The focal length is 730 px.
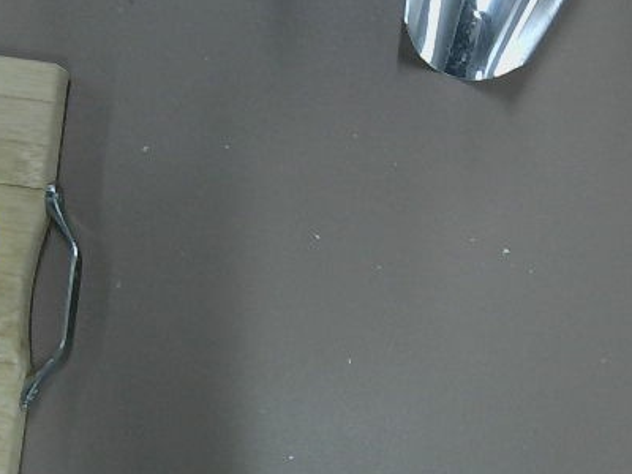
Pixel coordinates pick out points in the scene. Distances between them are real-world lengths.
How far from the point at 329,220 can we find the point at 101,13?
0.164 meters

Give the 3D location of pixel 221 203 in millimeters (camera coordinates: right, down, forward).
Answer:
(-50, -18, 395)

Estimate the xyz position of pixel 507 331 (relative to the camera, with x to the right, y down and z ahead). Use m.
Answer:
(0.104, 0.051, 0.392)

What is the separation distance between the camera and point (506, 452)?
15.40 inches

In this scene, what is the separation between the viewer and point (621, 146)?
1.286 ft

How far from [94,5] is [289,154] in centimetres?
13.1

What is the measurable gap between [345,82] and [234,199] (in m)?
0.087

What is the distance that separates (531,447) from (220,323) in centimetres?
18.1

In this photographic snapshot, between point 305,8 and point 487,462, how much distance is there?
265 millimetres

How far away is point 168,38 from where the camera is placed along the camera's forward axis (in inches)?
15.62

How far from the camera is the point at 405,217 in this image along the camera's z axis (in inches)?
15.50

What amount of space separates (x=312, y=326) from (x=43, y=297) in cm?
14.2

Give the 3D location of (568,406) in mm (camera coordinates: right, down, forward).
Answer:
(137, 93, 391)

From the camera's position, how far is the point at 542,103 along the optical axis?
0.393 metres

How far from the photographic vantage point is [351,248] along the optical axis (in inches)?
15.50

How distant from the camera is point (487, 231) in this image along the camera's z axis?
1.289 ft

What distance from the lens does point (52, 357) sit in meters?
0.389

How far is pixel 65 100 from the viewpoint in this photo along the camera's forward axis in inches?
15.45
